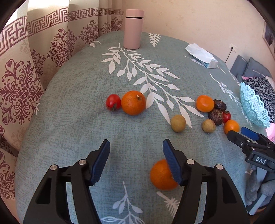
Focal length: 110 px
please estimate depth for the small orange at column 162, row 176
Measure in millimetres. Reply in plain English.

The distance from the camera to the small orange at column 162, row 176 is 95 millimetres.

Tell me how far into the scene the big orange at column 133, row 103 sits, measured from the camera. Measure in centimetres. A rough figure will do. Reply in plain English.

From the lens, the big orange at column 133, row 103 is about 15 centimetres away.

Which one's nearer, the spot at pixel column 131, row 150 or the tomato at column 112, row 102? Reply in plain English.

Of the tomato at column 112, row 102 and the spot at pixel column 131, row 150, the one nearer the lens is the spot at pixel column 131, row 150.

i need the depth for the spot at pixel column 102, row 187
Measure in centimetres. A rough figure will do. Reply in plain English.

Relative to the camera, the spot at pixel column 102, row 187 sits at a depth of 10 centimetres.

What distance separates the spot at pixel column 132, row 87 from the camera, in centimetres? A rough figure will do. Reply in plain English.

The distance between the lens and the spot at pixel column 132, row 87 is 21 centimetres.

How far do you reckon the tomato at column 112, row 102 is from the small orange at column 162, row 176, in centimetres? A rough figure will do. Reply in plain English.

The Euclidean distance from the tomato at column 112, row 102 to the small orange at column 162, row 176 measures 12 centimetres.

